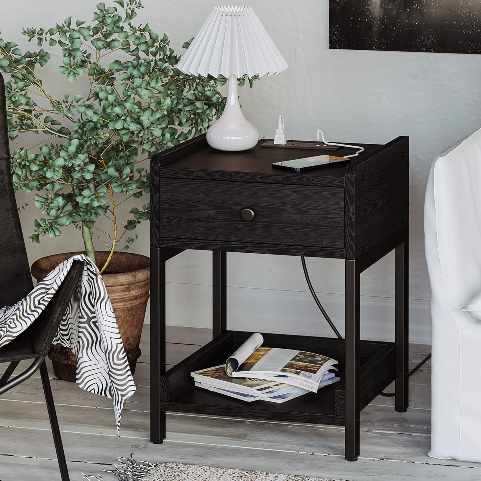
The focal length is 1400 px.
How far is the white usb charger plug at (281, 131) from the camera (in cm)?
371.4
